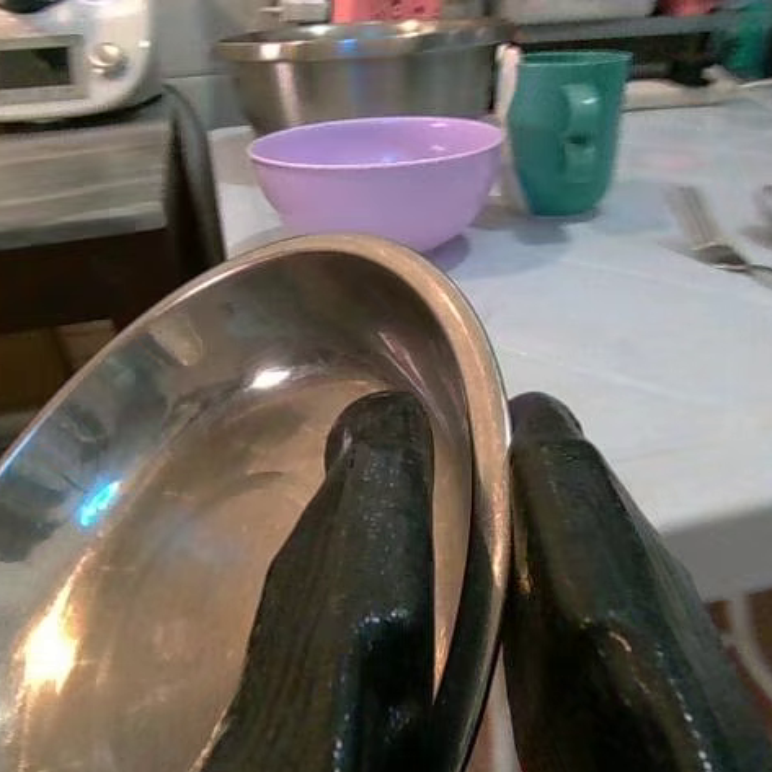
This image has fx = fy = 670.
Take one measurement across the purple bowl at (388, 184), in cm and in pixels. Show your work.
Real size ≈ 12.3 cm
Opposite edges: (260, 184), (492, 184)
Size in the image = 492 − 260 = 232 px
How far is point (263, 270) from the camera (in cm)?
16.0
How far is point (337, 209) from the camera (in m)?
0.33
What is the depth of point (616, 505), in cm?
6.8
